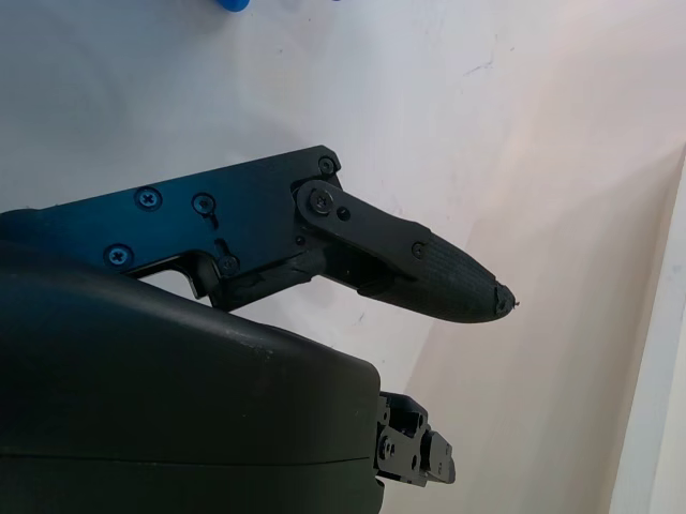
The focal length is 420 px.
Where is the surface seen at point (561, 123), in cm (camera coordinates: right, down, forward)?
(35.5, -22.9, 71.1)

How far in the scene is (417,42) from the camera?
396mm

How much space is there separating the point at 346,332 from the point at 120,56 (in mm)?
280

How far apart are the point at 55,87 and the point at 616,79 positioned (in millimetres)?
839

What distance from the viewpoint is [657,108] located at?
69.0cm

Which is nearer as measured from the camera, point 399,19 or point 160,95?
point 160,95

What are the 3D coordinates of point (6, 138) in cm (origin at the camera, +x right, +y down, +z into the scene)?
(-13.5, -4.7, 16.4)

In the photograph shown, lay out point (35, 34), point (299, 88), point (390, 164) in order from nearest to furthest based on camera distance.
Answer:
point (35, 34)
point (299, 88)
point (390, 164)

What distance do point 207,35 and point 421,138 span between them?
26.0 cm

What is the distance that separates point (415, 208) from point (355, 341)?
6.10 inches

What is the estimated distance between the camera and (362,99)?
0.35 metres

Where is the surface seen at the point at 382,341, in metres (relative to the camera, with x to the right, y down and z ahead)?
(0.033, 0.090, 0.457)

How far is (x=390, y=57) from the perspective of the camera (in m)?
0.37

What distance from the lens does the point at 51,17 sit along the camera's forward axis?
0.17 metres

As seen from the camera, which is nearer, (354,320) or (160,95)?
(160,95)

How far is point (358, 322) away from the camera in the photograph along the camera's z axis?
41.1 centimetres

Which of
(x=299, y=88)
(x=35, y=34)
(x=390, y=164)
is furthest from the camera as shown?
(x=390, y=164)

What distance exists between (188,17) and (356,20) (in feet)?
0.49

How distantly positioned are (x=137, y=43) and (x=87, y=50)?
0.94 inches

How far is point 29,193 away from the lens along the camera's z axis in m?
0.17

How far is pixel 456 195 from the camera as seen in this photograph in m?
0.53

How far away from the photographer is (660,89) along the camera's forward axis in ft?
2.31

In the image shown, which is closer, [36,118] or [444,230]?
[36,118]
